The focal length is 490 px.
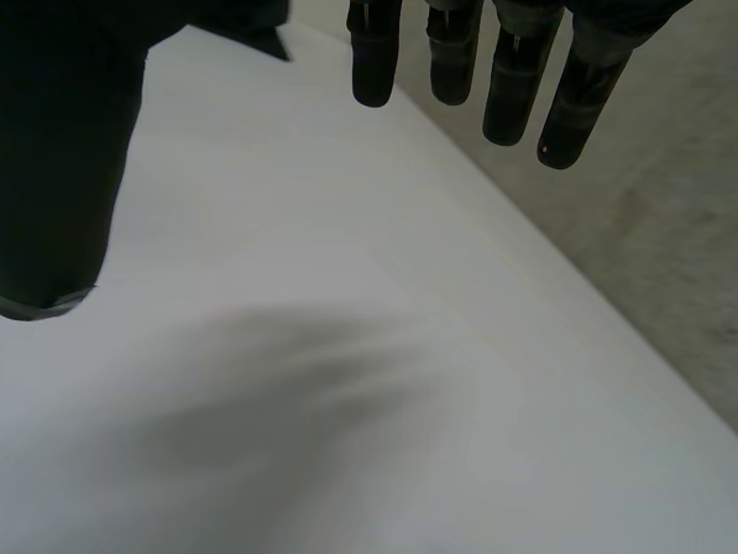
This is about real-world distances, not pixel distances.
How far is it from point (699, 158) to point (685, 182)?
30 millimetres

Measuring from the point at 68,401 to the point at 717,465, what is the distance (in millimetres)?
521

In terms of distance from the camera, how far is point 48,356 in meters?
0.179

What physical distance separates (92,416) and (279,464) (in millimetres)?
75

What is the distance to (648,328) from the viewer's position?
629 mm

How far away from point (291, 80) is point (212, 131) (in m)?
0.215

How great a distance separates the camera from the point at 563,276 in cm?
59.5

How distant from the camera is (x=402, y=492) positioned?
226 millimetres

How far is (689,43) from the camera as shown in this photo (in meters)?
0.594

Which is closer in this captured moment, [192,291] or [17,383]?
[17,383]

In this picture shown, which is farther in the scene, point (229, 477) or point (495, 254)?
point (495, 254)

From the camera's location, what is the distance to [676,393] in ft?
1.724

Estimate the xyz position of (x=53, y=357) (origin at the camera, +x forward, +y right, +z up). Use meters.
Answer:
(0.180, -0.119, -0.031)

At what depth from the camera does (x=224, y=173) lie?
1.093 feet

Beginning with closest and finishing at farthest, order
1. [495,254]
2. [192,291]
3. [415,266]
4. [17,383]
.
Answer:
1. [17,383]
2. [192,291]
3. [415,266]
4. [495,254]

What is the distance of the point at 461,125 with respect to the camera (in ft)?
2.664

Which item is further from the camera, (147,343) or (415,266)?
(415,266)

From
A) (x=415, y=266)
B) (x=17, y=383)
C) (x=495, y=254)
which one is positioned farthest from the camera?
(x=495, y=254)

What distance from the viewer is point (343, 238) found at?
1.175 ft

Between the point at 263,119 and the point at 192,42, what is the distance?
4.79 inches

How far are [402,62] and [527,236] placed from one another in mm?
455

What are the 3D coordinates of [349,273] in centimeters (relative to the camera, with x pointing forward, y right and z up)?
(32.9, -1.3, 0.2)

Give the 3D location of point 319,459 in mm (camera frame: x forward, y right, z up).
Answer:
(214, -22, -81)
